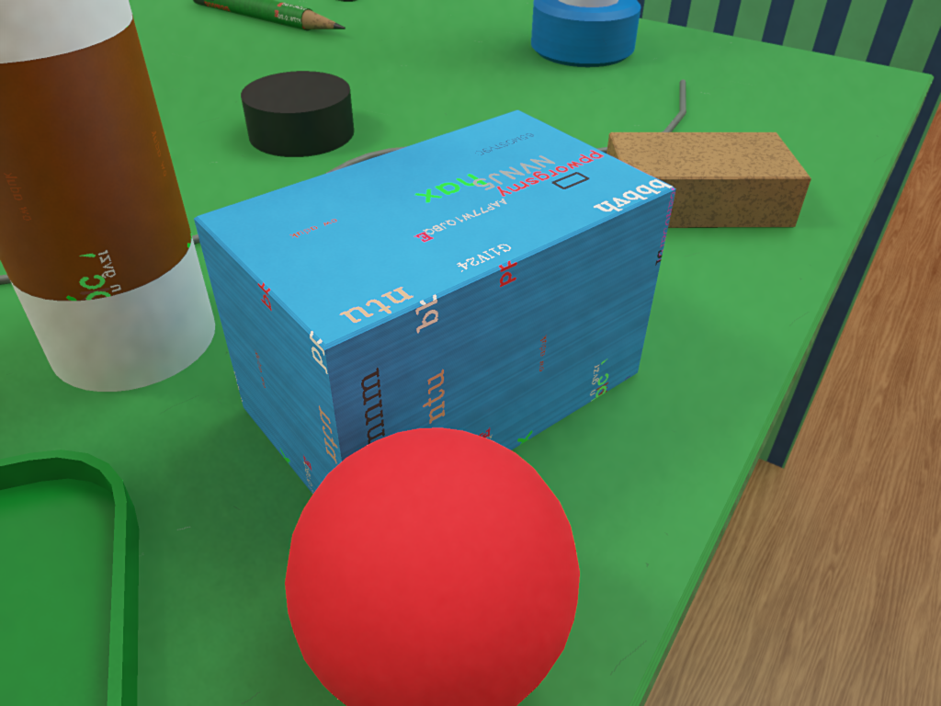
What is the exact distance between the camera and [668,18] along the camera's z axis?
2.744 ft

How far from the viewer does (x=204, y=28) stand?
56.2 cm

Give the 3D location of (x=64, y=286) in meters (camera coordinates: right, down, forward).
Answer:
(-0.127, -0.021, 0.237)

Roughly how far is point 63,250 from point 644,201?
0.175m

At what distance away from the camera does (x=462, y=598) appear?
0.468 ft

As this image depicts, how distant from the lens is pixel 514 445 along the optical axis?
0.247 m

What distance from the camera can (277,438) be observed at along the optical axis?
0.787 ft

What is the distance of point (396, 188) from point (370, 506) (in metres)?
0.108

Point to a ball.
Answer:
[432, 575]

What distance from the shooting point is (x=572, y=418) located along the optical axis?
0.852 feet

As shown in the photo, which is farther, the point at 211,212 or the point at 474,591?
the point at 211,212

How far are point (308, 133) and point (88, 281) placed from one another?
0.188 metres

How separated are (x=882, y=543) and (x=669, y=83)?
0.785 metres

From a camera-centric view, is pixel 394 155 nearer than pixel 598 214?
No

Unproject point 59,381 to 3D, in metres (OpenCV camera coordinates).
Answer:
(-0.147, 0.010, 0.271)

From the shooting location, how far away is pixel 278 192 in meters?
0.222

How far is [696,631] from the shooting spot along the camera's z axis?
90.2cm

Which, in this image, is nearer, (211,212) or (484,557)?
(484,557)
